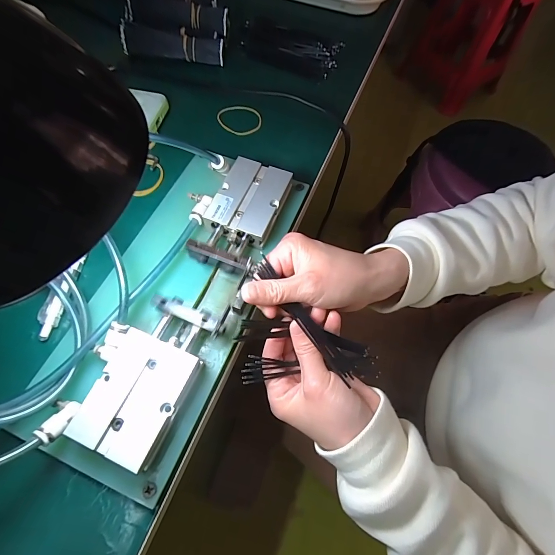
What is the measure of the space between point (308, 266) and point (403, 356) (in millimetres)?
367

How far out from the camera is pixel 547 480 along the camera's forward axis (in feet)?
0.647

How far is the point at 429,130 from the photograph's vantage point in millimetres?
1681

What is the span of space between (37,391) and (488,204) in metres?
0.391

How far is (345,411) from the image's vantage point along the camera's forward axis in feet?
0.708

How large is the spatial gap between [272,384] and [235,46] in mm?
416

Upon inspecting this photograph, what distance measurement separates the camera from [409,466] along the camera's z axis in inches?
8.16

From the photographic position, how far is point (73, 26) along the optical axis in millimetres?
433

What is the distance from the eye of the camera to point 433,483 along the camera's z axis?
20.7 centimetres

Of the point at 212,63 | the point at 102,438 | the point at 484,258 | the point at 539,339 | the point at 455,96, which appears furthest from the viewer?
the point at 455,96

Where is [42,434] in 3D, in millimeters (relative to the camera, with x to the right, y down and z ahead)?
(-141, 94, 188)

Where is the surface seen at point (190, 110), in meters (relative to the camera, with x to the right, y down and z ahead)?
(-0.099, -0.189, 0.356)

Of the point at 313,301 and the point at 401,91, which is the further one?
the point at 401,91

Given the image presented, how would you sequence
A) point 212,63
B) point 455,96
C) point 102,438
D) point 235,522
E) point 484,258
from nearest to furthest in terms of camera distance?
1. point 102,438
2. point 484,258
3. point 212,63
4. point 235,522
5. point 455,96

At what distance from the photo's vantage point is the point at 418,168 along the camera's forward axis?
28.86 inches

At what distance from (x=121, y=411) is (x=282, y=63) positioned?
41.1 cm

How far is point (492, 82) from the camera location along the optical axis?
1439mm

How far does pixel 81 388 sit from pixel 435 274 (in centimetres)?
28.5

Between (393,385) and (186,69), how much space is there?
0.537 meters

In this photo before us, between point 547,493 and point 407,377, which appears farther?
point 407,377

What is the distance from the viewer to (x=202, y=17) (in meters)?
0.378

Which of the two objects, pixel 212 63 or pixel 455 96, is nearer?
pixel 212 63

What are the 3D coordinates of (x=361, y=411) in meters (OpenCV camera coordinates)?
(0.059, 0.094, 0.219)
